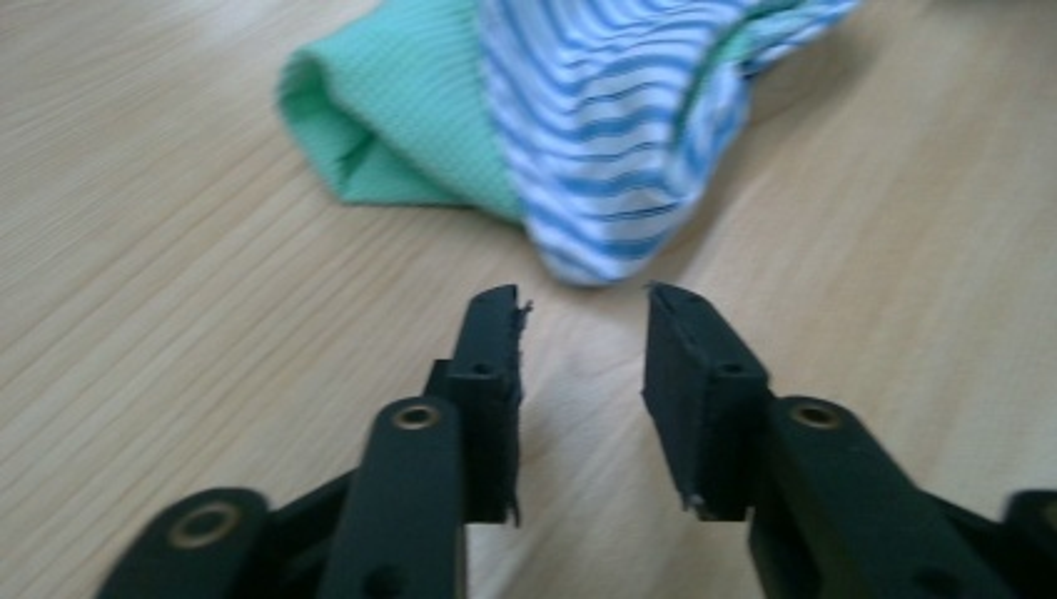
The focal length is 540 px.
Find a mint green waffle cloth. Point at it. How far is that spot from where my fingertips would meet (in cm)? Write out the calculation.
Where the fingertips would meet: pixel (574, 335), depth ≈ 11.4 cm
Mint green waffle cloth: pixel (382, 111), depth ≈ 15.4 cm
Forward = object depth − fingertip depth = 15.4 − 11.4 = 4.0 cm
Right of the fingertips ≈ -5.1 cm
Down from the fingertips ≈ -6.1 cm
Straight-line distance = √(forward² + right² + down²) = √(4.0² + (-5.1)² + (-6.1)²) = 8.9 cm
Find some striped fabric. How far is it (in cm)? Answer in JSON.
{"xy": [619, 76], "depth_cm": 16.9}
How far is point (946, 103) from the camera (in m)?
0.168
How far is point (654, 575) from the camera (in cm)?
11.1
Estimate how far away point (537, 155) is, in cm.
15.9
